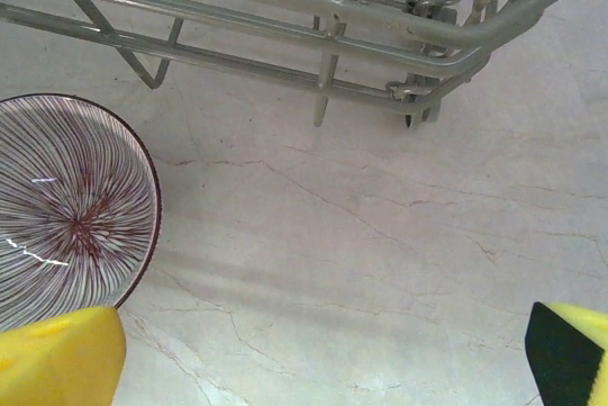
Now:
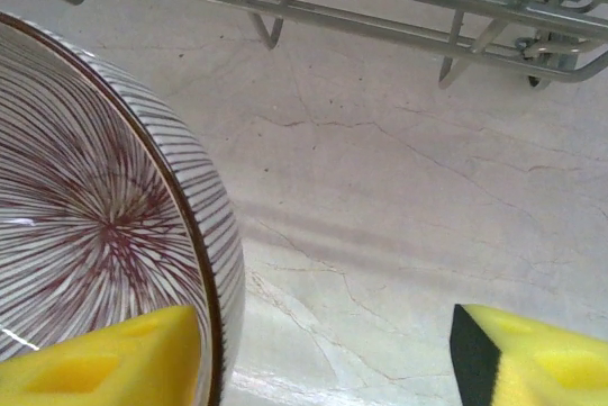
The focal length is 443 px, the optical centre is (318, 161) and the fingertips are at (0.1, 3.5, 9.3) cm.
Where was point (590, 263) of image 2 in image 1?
[468, 293]
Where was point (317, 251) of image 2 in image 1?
[204, 290]
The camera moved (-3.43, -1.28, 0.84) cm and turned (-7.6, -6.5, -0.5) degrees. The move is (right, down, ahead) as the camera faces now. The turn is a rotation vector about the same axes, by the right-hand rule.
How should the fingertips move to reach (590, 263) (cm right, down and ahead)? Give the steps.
In image 1: (468, 293)
Lens distortion: small
Corrected for the turn = (468, 293) rotated by (7.6, 6.5, 0.5) degrees = (520, 237)
Disparity in x = 520 - 590 = -70 px
Pixels from centre = 520 - 318 = 202 px
Depth = (focal length · move right - pixels from centre · move ahead) / disparity = (443 · (-3.43) - 202 · 0.84) / (-70) = (-1519.49 - 169.68) / (-70) = -1689.17 / (-70) = 24.1 cm
Right of the camera ≈ 15.0 cm
Down from the camera ≈ 5.6 cm
From the fingertips = (right, down, depth) - fingertips = (15.0, 5.6, 24.1) - (0.1, 3.5, 9.3) = (14.9, 2.1, 14.8) cm
Would closing now pinch that exact spot? no
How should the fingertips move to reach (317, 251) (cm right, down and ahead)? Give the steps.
In image 1: (204, 290)
Lens distortion: small
Corrected for the turn = (204, 290) rotated by (7.6, 6.5, 0.5) degrees = (258, 225)
Disparity in x = 258 - 317 = -59 px
Pixels from centre = 258 - 318 = -60 px
Depth = (focal length · move right - pixels from centre · move ahead) / disparity = (443 · (-3.43) - (-60) · 0.84) / (-59) = (-1519.49 - (-50.4)) / (-59) = -1469.09 / (-59) = 24.9 cm
Right of the camera = (x - centre x) · depth / focal length = (317 - 318) · 24.9 / 443 = -0.1 cm
Down from the camera = (y - centre y) · depth / focal length = (251 - 161) · 24.9 / 443 = 5.1 cm
From the fingertips = (right, down, depth) - fingertips = (-0.1, 5.1, 24.9) - (0.1, 3.5, 9.3) = (-0.2, 1.6, 15.6) cm
Would closing now pinch that exact spot? no
